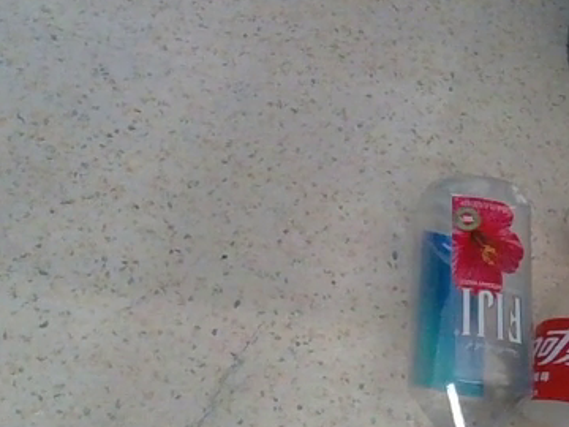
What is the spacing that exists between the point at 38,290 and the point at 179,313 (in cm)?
6.7

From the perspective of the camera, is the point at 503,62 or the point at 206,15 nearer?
the point at 206,15

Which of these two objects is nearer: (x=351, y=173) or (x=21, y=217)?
(x=21, y=217)

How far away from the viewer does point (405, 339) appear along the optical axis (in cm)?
33.0

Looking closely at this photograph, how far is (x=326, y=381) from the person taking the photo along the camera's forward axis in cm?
31.2

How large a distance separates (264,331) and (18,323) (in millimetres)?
116

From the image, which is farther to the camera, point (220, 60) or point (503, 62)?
point (503, 62)

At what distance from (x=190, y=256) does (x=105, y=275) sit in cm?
4.3

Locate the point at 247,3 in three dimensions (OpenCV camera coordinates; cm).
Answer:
(-2.3, -13.2, 39.9)

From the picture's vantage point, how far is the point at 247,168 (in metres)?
0.35

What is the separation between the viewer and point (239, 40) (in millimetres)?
385

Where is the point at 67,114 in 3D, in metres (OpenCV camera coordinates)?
(-0.116, -0.052, 0.343)

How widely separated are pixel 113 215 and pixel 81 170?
3.0 centimetres

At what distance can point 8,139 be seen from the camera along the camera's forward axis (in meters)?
0.33

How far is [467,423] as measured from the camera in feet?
0.90

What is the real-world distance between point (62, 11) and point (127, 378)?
21.3 cm

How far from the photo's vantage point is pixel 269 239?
337 millimetres

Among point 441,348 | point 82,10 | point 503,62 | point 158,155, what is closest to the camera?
point 441,348

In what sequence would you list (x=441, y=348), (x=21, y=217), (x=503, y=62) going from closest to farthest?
1. (x=441, y=348)
2. (x=21, y=217)
3. (x=503, y=62)

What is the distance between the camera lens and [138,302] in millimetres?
310

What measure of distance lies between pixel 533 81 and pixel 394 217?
0.16 meters

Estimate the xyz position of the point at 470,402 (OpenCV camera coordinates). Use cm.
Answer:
(8.6, 8.7, 27.3)

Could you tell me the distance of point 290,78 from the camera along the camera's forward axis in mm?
382
